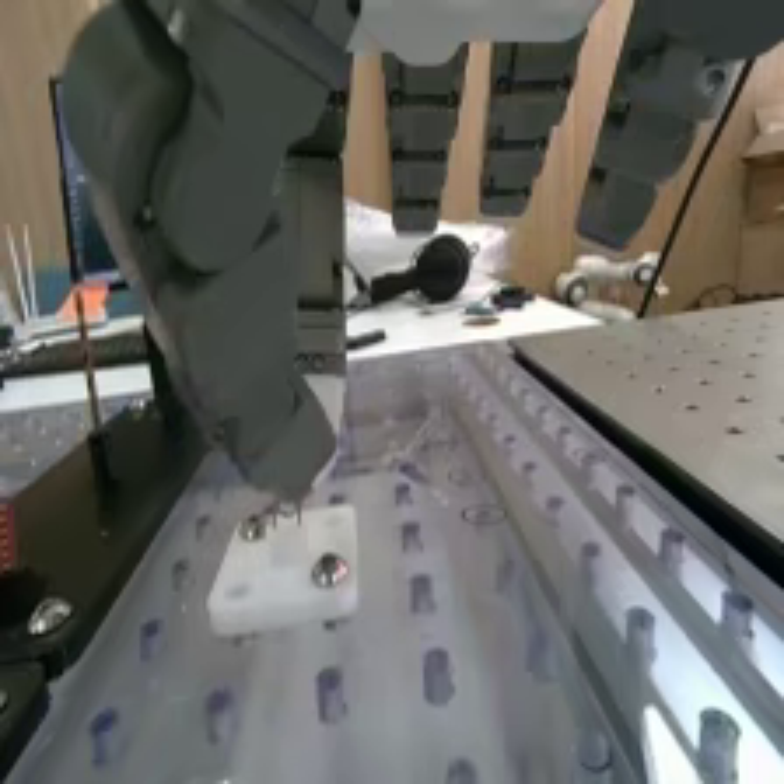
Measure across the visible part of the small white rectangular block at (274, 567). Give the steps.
Physical span ~ 4.0 cm
Edge pixels: (219, 571), (355, 562)
Span in the image = sqrt((355 - 219)**2 + (571 - 562)**2) = 136 px
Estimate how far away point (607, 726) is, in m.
0.095
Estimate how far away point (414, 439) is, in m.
0.225
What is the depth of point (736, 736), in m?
0.090
